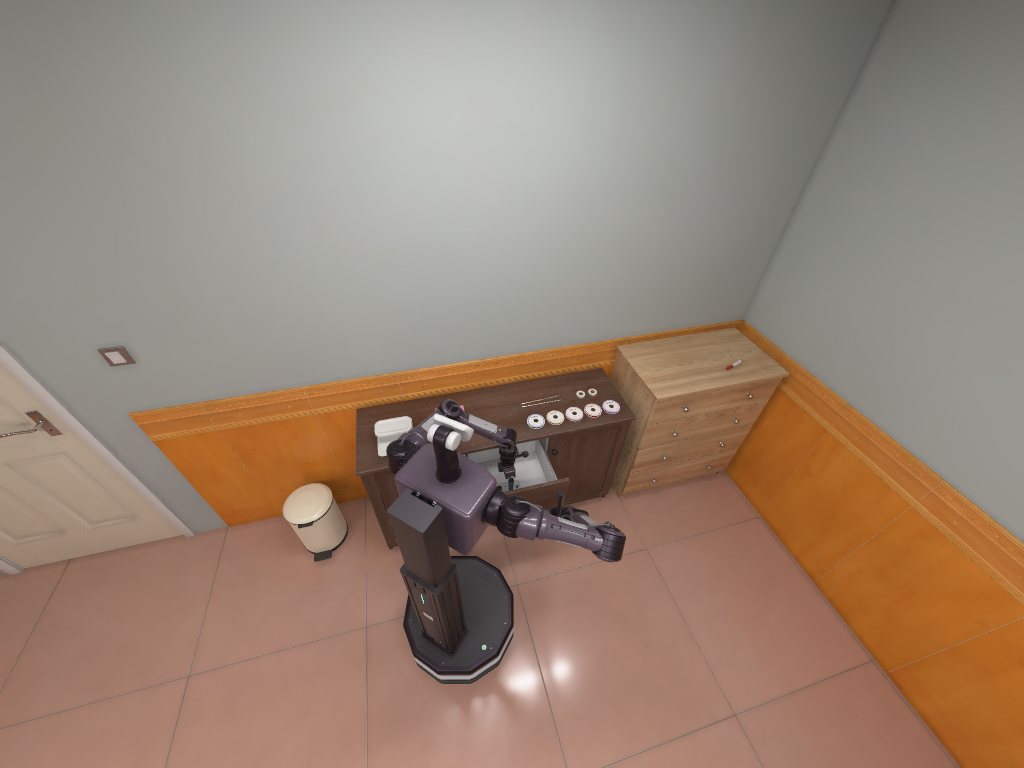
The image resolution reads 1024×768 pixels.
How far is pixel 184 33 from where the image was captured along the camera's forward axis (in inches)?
43.18

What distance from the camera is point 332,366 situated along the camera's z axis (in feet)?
6.263

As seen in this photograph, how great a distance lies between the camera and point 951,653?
66.23 inches

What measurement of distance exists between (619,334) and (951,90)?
4.835ft

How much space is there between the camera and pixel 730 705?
185.9cm

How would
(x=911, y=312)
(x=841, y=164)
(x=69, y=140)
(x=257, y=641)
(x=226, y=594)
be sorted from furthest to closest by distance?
(x=226, y=594), (x=257, y=641), (x=841, y=164), (x=911, y=312), (x=69, y=140)

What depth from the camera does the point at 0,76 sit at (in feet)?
3.478

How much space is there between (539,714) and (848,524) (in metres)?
1.763

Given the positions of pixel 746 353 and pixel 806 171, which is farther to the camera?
pixel 746 353

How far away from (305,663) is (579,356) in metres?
2.069

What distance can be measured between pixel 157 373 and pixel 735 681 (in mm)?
2963

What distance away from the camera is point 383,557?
91.82 inches

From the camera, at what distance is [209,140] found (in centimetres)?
125.6

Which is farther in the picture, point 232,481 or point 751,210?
point 232,481

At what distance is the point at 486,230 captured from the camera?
1.678m

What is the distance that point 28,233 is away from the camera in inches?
50.66

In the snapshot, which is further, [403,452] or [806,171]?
[806,171]

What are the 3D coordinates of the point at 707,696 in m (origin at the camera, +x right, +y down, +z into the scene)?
(0.912, 1.458, 1.881)

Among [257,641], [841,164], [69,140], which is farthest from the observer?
[257,641]

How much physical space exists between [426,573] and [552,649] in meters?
1.120

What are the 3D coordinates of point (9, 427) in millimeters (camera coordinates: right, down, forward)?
(-2108, 183, 1692)

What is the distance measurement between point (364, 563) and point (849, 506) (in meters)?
2.572

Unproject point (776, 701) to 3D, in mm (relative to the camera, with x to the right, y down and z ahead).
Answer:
(1229, 1475, 1873)
